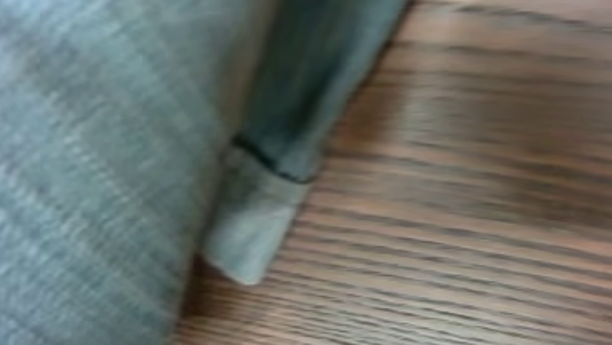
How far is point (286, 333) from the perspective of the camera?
15.6 cm

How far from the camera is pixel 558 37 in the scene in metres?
0.115

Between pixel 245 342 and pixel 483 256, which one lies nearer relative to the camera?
pixel 483 256

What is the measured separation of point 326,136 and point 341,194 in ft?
0.053

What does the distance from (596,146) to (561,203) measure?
16 mm

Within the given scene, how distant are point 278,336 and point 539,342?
0.075 m

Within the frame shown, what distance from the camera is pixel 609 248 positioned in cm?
12.0

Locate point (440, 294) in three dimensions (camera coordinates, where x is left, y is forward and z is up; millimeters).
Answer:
(-37, 137, -33)

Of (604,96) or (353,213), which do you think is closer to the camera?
(604,96)

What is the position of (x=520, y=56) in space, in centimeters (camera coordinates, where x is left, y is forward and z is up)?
(-5.0, 11.9, 2.7)

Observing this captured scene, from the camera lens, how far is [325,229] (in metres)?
0.145

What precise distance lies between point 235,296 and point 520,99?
9.9 centimetres

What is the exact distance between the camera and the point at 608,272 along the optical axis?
4.78 inches

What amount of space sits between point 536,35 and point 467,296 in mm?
68

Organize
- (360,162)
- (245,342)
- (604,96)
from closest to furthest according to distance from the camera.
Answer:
1. (604,96)
2. (360,162)
3. (245,342)

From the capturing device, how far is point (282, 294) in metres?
0.154

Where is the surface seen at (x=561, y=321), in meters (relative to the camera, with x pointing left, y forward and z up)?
(-0.066, 0.128, -0.039)

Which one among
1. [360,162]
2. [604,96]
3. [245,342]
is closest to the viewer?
[604,96]

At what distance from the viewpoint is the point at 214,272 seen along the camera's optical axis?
16.0cm

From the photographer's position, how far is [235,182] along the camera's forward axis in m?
0.149

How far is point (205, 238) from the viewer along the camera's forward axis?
15.7 cm

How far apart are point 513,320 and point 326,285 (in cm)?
5.2

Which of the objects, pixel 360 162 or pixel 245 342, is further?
pixel 245 342
